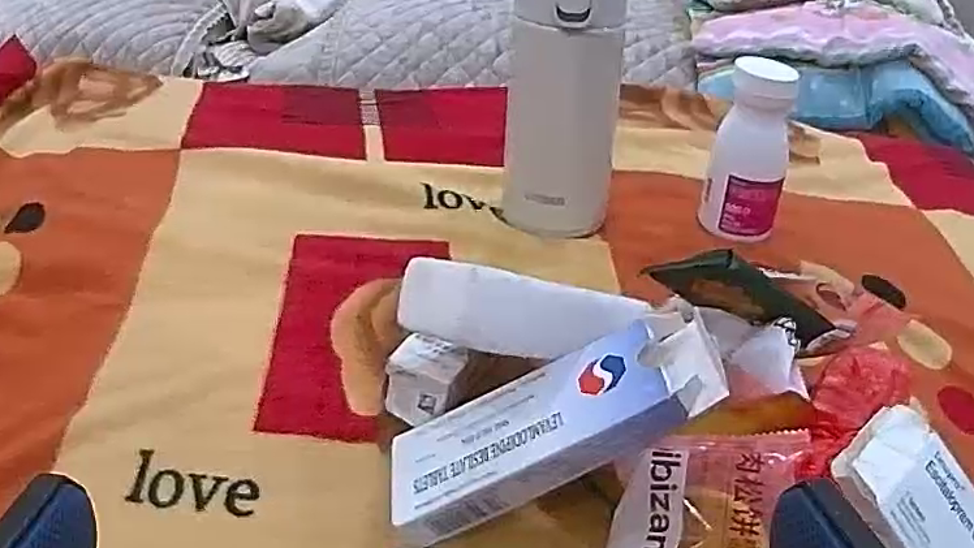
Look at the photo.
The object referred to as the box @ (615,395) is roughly 5 in long.
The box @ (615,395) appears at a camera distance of 10 in.
